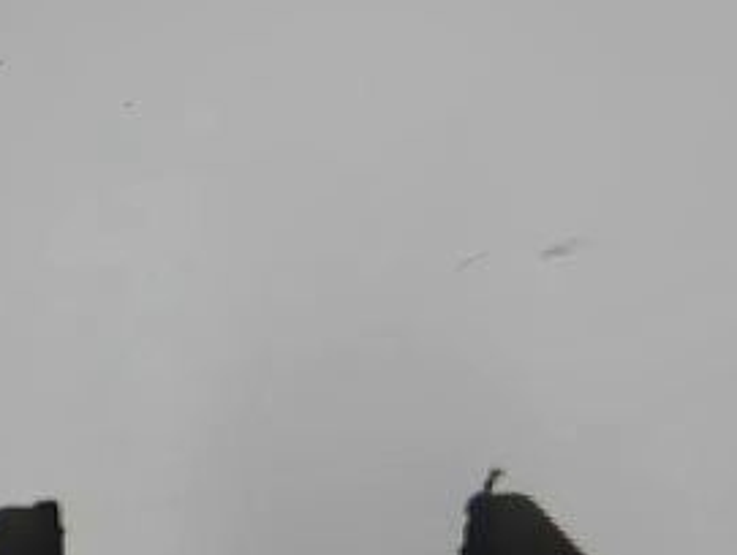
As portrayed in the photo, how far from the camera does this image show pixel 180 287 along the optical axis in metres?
0.37

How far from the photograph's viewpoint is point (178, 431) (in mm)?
346

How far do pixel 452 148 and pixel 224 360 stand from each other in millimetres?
101

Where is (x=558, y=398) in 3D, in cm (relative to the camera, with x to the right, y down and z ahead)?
(5.0, 3.2, 35.8)

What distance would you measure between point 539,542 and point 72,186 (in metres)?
0.31

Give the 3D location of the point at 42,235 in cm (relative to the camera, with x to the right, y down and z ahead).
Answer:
(-9.5, -1.2, 38.2)

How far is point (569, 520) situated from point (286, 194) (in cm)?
12.7

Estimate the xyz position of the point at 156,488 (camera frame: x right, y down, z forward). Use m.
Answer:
(-0.054, 0.054, 0.336)

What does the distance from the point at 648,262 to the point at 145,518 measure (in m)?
0.16

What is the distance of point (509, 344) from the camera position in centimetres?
36.7

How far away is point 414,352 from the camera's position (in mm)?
364

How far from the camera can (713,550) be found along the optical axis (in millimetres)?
335

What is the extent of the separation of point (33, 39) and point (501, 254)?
0.548ft

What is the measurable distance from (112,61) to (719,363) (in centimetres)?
20.6

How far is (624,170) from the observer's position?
406mm

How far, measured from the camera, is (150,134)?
406 mm

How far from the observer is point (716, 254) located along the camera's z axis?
1.276 ft

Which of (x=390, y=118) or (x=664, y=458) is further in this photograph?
(x=390, y=118)

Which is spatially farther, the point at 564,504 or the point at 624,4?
the point at 624,4

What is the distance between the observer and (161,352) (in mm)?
360

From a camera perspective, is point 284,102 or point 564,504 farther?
point 284,102
